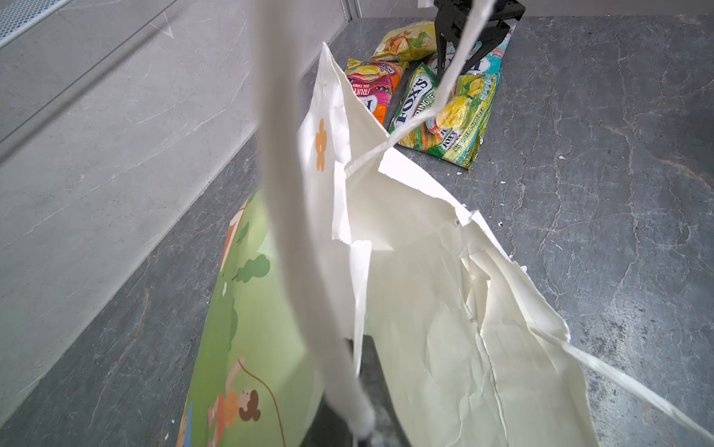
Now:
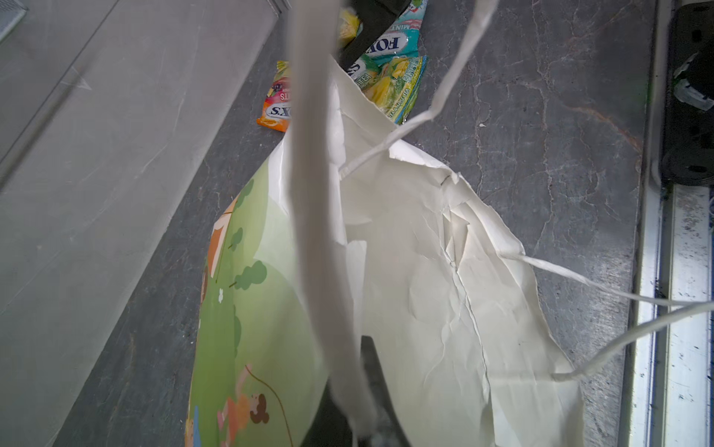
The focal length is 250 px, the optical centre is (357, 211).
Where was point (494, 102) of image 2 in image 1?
[576, 139]
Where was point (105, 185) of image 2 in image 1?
[159, 132]
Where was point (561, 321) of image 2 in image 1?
[648, 367]
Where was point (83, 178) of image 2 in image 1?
[141, 120]
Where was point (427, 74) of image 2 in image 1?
[504, 100]
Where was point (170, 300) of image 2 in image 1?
[197, 262]
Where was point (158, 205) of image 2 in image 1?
[200, 167]
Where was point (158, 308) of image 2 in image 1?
[182, 268]
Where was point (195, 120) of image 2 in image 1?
[254, 94]
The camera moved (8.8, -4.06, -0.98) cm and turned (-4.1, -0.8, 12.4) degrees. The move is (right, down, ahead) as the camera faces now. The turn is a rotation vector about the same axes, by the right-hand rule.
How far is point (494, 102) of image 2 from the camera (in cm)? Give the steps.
Match in image 1: (576, 139)
Lens distortion: small, but non-square pixels can throw off triangulation
Depth by eye ≈ 33.1 cm
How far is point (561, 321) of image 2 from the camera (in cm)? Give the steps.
Match in image 1: (648, 367)
Lens distortion: small, but non-square pixels can throw off triangulation
Depth by eye ≈ 22.9 cm
